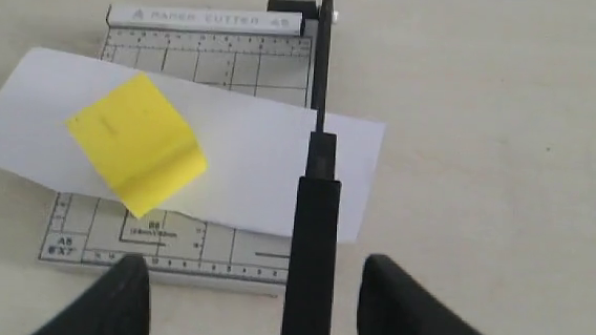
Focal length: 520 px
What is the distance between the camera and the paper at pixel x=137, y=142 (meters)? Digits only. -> 0.327
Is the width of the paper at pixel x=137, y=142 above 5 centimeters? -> Yes
